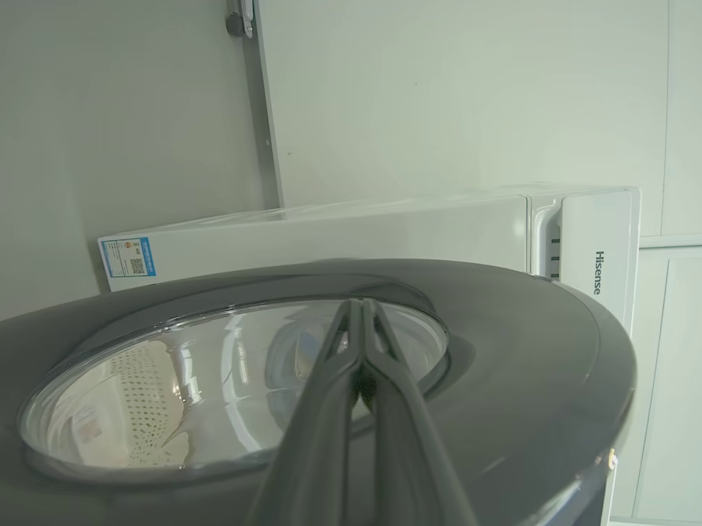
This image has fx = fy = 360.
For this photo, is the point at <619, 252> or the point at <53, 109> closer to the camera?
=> the point at <619, 252>
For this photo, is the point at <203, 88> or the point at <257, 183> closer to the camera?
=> the point at <203, 88>
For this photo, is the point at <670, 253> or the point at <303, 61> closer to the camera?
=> the point at <670, 253>
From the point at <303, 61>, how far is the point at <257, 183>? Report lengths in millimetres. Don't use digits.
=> three hundred eighty-three millimetres
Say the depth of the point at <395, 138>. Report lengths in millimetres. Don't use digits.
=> nine hundred ninety-seven millimetres
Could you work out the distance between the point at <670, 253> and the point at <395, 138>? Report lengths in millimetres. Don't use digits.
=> seven hundred sixty-nine millimetres
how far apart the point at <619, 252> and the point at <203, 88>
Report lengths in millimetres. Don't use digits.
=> nine hundred seventy-seven millimetres
